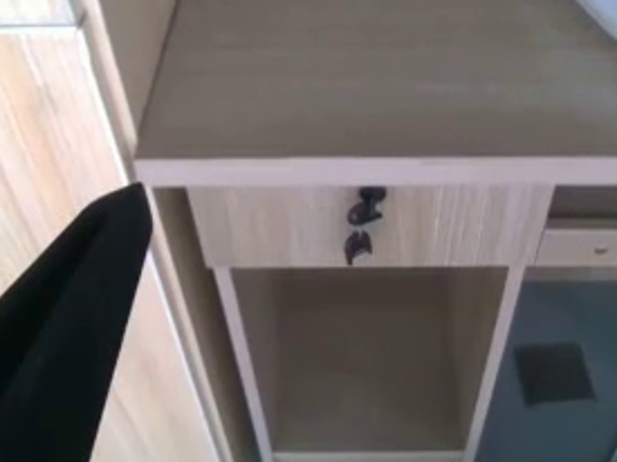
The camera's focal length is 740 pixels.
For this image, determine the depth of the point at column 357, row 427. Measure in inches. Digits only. 39
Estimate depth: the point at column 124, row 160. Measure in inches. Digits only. 21
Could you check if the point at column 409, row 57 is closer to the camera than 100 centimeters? yes
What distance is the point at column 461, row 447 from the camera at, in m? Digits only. 0.96
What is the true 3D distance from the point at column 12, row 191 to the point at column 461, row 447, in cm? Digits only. 66
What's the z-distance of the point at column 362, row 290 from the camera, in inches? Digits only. 44
